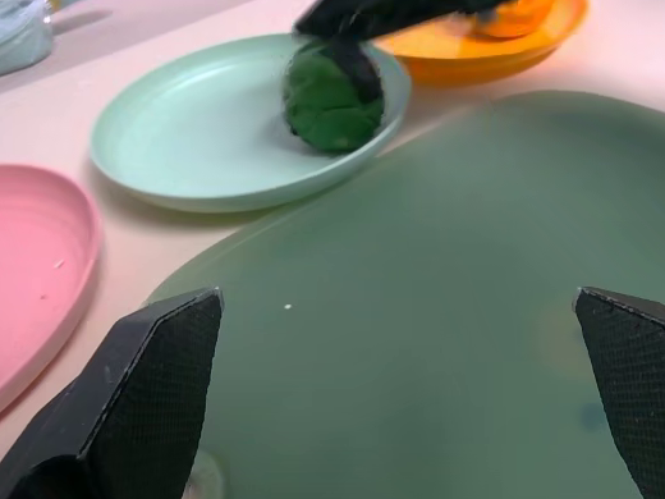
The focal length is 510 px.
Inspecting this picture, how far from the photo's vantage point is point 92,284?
0.240 meters

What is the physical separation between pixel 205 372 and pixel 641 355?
2.87 inches

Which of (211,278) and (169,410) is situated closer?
(169,410)

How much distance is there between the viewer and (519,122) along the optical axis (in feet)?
0.984

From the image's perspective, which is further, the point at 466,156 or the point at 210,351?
the point at 466,156

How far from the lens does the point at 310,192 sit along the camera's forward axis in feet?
0.895

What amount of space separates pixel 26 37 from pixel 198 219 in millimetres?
347

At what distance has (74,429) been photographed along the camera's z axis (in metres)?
0.059

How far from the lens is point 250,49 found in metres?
0.389

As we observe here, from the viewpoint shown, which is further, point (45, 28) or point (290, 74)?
point (45, 28)

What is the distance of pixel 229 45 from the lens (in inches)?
15.26

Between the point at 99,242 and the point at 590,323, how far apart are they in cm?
23.0

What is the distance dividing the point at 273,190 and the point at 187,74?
0.174 metres

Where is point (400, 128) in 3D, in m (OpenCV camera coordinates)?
(0.043, -0.075, 0.316)

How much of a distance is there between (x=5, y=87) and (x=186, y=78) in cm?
18.8

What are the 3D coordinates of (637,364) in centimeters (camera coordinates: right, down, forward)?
(4.9, 1.8, 7.8)

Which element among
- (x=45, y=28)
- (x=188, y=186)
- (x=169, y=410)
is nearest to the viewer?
(x=169, y=410)

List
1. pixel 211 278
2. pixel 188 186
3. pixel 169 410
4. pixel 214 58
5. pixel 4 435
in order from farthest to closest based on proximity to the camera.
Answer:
pixel 214 58 > pixel 188 186 > pixel 211 278 > pixel 4 435 > pixel 169 410

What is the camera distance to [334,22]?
0.250 meters

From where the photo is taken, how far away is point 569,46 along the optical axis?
1.175 feet

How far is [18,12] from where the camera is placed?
0.512 metres

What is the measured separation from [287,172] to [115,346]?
0.228 metres

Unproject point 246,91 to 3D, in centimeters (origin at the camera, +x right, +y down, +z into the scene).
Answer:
(-6.2, -11.5, 37.2)
